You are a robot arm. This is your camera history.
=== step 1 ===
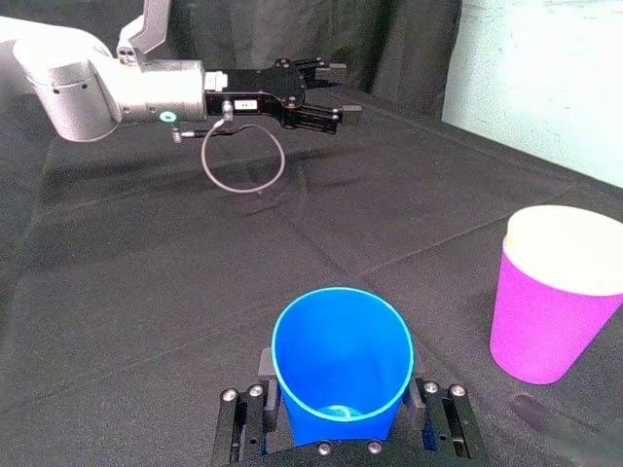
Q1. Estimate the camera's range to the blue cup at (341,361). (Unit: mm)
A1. About 191 millimetres

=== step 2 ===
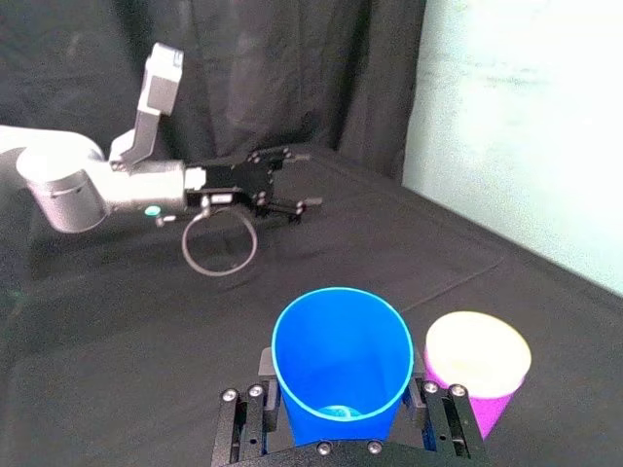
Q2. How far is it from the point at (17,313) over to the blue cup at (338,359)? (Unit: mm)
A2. About 419 millimetres

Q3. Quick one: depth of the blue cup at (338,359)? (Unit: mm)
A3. About 193 millimetres

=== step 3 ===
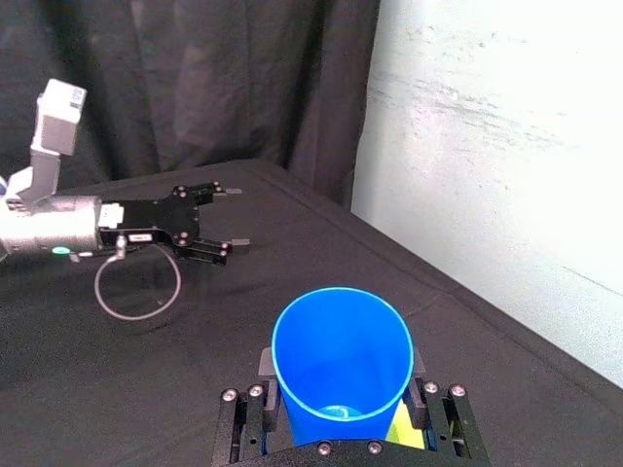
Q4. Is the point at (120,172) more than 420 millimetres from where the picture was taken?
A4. Yep

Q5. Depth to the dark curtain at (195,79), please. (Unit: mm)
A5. About 746 millimetres

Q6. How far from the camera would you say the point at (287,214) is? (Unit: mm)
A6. About 677 millimetres

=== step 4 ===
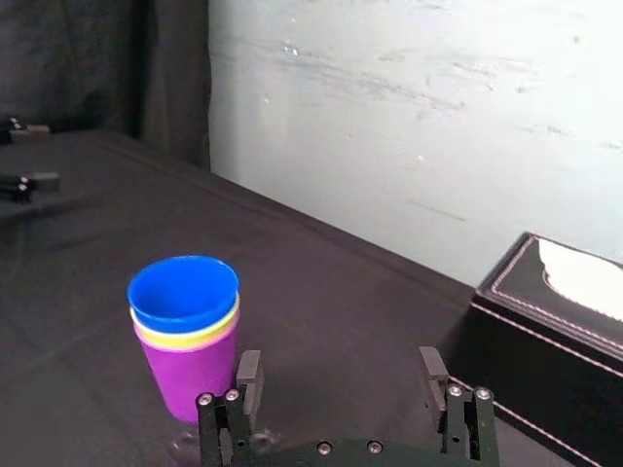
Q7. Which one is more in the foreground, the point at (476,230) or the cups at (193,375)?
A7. The cups at (193,375)

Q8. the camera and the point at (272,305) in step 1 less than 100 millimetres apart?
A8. Nope

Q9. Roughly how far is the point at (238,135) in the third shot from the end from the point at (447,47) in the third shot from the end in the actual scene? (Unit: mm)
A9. About 507 millimetres

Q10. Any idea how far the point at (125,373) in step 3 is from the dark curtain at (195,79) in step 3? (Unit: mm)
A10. About 580 millimetres

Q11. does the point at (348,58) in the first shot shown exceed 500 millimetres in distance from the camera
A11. Yep

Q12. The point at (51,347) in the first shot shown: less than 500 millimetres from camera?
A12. Yep

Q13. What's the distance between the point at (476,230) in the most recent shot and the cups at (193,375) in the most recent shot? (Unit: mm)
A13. About 566 millimetres

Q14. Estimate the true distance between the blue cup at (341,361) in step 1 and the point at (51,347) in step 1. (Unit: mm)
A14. About 214 millimetres

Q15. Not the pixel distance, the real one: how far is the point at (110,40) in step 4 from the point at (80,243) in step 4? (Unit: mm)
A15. About 495 millimetres

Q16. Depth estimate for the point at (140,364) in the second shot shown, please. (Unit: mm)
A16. About 364 millimetres

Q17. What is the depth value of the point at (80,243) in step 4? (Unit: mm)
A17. About 444 millimetres

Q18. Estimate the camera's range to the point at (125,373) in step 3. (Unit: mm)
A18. About 380 millimetres

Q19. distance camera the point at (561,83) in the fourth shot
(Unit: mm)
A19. About 512 millimetres

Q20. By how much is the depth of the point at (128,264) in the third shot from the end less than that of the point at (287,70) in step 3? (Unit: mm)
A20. 283 millimetres

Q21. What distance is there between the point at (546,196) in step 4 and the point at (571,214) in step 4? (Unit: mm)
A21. About 43 millimetres

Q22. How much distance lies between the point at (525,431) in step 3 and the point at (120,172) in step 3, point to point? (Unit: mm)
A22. About 812 millimetres

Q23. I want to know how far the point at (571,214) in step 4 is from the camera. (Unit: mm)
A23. About 556 millimetres

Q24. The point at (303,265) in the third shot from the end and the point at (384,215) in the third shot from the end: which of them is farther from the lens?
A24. The point at (384,215) in the third shot from the end

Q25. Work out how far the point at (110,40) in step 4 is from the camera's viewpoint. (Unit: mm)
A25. About 728 millimetres

